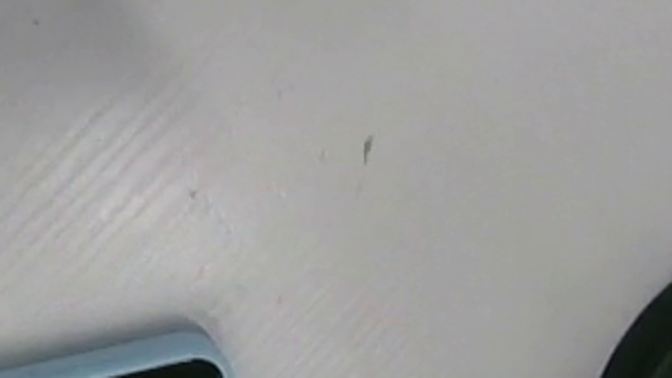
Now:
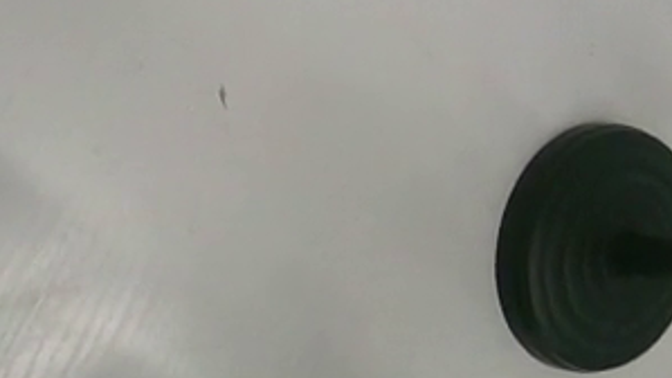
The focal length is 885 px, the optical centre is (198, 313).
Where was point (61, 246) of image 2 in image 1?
[122, 294]
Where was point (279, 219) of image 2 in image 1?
[389, 296]
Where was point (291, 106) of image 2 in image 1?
[448, 168]
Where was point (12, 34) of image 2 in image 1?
[128, 24]
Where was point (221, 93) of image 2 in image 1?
[366, 145]
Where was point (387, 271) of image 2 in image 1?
[487, 365]
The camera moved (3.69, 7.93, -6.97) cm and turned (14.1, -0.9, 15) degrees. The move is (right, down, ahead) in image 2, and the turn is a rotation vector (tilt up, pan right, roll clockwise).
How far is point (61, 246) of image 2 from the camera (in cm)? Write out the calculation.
In image 1: (122, 294)
Lens distortion: small
Without the rotation = (122, 294) rotated by (-14.1, 0.9, -15) degrees = (161, 532)
Disparity in y = 532 - 246 = 286 px
Pixels from centre = 532 - 313 = 219 px
Depth = (focal length * move down - pixels from centre * move ahead) / disparity = (885 * 7.93 - 219 * (-6.97)) / 286 = (7018.05 - (-1526.43)) / 286 = 8544.48 / 286 = 29.9 cm
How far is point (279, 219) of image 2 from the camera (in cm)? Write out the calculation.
In image 1: (389, 296)
Lens distortion: small
Without the rotation = (389, 296) rotated by (-14.1, 0.9, -15) degrees = (425, 462)
Disparity in y = 462 - 219 = 243 px
Pixels from centre = 462 - 313 = 149 px
Depth = (focal length * move down - pixels from centre * move ahead) / disparity = (885 * 7.93 - 149 * (-6.97)) / 243 = (7018.05 - (-1038.53)) / 243 = 8056.58 / 243 = 33.2 cm
